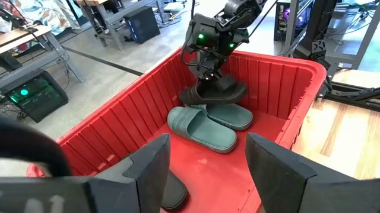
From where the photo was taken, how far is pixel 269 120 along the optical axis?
59.8 centimetres

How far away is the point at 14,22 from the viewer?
245.5cm

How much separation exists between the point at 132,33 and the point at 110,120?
3313 mm

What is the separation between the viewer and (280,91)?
1.723ft

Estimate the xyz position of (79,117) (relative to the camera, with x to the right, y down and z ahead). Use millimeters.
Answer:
(-1328, 109, 2274)

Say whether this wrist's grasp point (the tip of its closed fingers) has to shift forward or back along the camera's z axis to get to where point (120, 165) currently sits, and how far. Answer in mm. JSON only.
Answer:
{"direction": "back", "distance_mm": 43}

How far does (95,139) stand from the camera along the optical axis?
501 mm

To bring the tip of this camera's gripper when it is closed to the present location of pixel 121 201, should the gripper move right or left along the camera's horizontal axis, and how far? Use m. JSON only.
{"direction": "left", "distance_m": 0.027}

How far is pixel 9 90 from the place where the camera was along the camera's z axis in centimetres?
212.8

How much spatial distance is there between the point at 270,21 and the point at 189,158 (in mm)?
2951

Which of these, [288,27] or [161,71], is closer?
[161,71]

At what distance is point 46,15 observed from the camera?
436.6 cm

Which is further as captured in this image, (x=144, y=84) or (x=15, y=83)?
(x=15, y=83)

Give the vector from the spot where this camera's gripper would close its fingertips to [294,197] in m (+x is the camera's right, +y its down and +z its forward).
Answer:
(0.024, 0.011, -0.046)

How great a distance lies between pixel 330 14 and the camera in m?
0.478

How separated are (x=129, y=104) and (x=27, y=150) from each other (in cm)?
51.9

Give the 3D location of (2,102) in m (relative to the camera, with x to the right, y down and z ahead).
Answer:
(-2.209, -0.073, 2.228)

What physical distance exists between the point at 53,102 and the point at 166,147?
9.694 feet

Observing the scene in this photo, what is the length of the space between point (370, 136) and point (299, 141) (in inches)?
6.83

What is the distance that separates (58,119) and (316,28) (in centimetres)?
270.7

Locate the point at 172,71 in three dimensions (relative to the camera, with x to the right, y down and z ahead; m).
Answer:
(-0.062, -0.123, 0.648)

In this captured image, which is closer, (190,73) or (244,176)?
(244,176)

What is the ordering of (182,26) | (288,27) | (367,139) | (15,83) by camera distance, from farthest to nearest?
1. (182,26)
2. (15,83)
3. (288,27)
4. (367,139)

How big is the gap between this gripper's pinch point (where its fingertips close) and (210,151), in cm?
47.7

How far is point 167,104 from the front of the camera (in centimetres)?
67.3

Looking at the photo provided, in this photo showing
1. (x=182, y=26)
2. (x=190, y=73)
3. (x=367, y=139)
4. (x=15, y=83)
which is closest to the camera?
(x=367, y=139)

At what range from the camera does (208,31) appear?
0.444m
